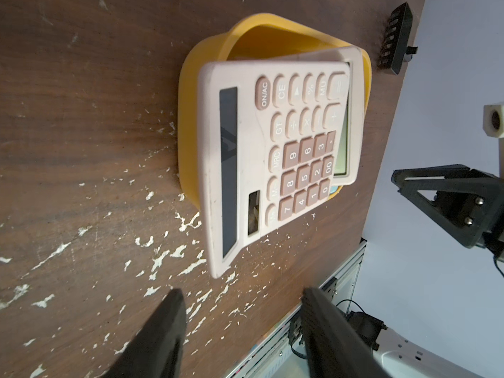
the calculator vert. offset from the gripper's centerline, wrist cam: 4.4 cm up
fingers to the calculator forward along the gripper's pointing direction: 8.7 cm
